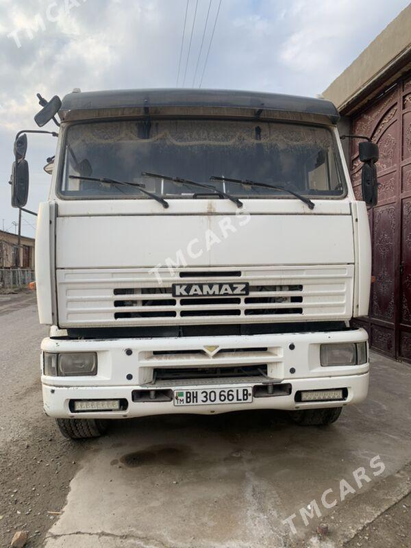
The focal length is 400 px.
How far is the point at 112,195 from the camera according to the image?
2.89 meters

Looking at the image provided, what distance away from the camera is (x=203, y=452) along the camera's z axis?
3.21 m

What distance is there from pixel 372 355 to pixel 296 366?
425cm

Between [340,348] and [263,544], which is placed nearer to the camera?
[263,544]

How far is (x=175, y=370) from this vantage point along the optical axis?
285cm

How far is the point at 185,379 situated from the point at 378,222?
197 inches

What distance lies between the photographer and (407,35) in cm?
529

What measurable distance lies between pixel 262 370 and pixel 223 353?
33 centimetres

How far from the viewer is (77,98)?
10.0ft

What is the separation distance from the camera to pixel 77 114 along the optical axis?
3.06 m

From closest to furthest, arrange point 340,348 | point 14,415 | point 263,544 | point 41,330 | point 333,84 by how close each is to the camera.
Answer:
point 263,544
point 340,348
point 14,415
point 333,84
point 41,330

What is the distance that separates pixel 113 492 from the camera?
8.83 ft

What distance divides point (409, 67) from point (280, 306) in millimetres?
4709

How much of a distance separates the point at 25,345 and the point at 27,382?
261 centimetres

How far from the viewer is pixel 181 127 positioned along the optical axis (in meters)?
3.15

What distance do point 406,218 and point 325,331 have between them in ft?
12.2

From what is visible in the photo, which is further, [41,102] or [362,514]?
[41,102]

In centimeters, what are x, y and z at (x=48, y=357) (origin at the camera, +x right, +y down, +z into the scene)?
(-106, 57, 270)

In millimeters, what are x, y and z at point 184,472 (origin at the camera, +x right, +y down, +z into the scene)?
(-153, 1450, 2920)

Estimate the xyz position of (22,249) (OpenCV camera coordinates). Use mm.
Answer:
(-14990, -1997, 32781)

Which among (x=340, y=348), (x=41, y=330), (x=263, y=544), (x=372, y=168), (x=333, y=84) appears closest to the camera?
(x=263, y=544)

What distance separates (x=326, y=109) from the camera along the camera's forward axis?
3.19m
